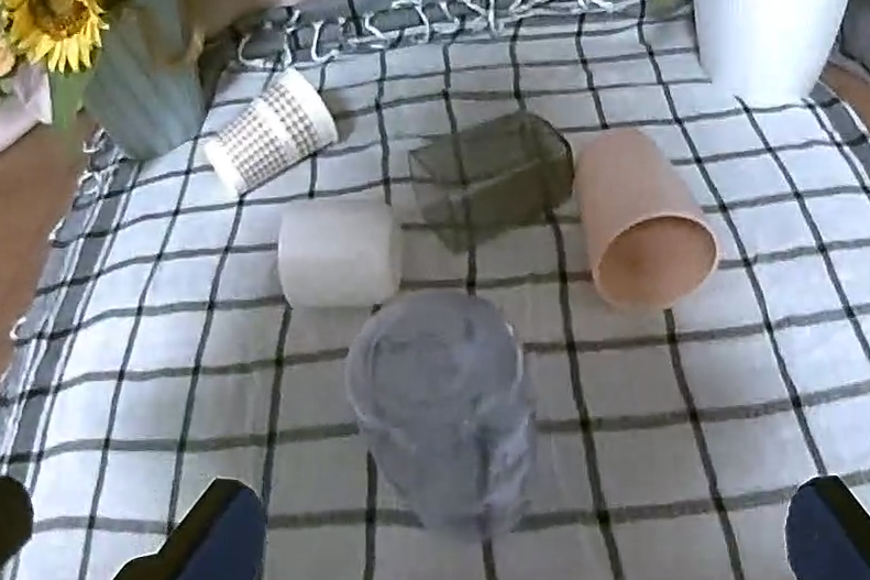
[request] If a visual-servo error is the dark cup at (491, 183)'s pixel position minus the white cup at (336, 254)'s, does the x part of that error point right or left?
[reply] Right.
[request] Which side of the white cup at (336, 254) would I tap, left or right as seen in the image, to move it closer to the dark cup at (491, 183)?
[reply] Left.
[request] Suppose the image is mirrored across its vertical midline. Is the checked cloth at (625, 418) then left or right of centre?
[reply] Left.
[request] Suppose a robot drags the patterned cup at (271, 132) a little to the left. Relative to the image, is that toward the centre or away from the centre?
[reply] Away from the centre.
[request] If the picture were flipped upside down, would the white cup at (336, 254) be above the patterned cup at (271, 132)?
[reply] Yes.
